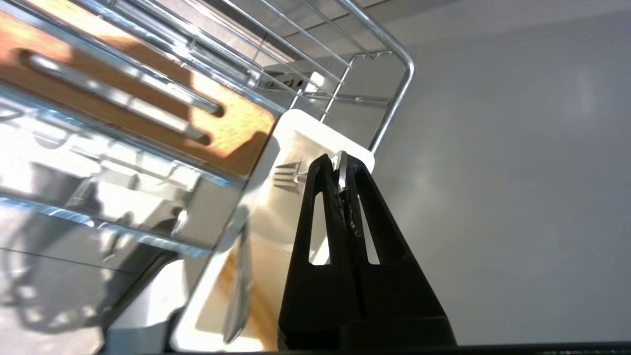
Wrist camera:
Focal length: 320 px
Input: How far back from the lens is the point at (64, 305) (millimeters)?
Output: 698
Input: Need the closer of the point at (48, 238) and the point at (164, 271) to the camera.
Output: point at (164, 271)
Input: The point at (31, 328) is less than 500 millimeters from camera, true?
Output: nope
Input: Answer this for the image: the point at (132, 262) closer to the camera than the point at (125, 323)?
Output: nope
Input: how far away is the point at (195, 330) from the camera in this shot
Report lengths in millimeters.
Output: 193
